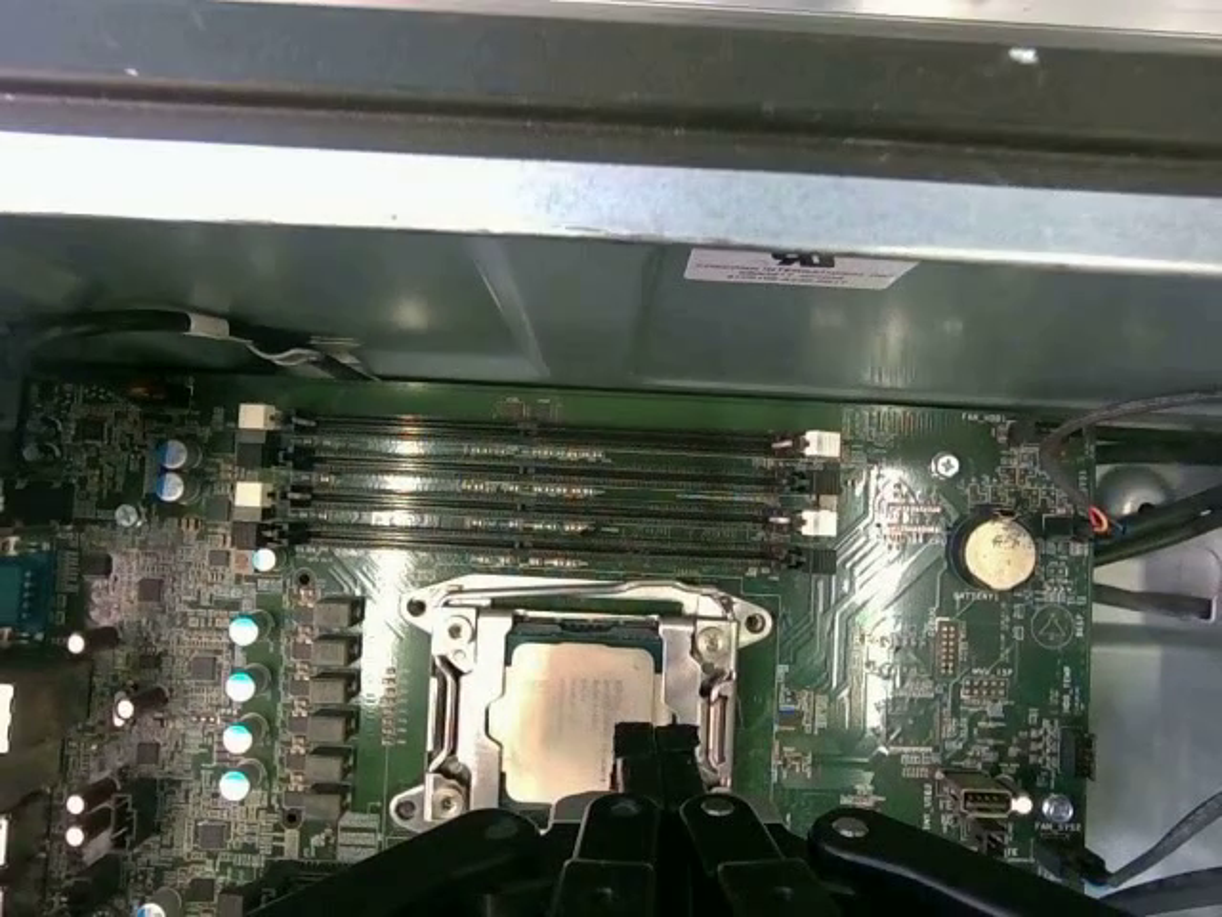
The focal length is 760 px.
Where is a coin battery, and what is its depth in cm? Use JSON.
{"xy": [993, 551], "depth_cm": 20.8}
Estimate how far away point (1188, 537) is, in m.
0.222
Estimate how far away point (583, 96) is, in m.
0.064
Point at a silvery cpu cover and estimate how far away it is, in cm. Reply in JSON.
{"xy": [453, 690], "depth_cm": 20.5}
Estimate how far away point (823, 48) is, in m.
0.064
